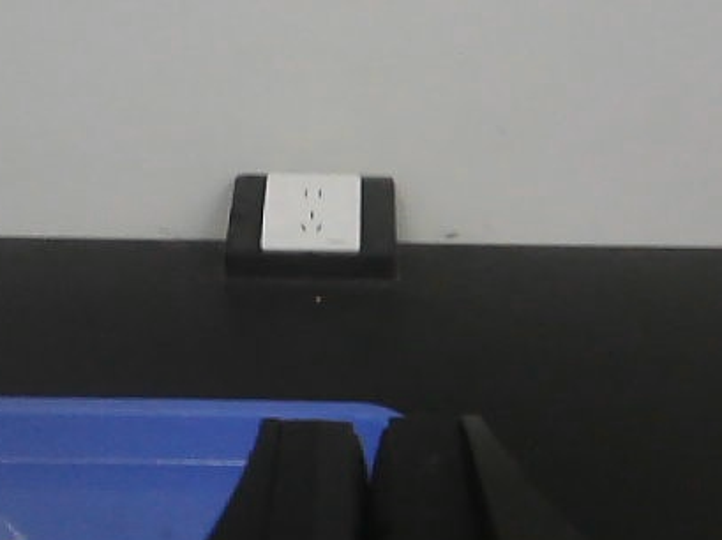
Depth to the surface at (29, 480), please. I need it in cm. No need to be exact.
50 cm

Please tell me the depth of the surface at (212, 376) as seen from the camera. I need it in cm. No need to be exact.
61 cm

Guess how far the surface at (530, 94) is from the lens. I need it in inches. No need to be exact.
31 in

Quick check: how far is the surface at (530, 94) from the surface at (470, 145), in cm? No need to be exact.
7 cm

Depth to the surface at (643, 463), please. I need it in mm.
526 mm

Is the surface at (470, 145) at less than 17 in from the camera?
No

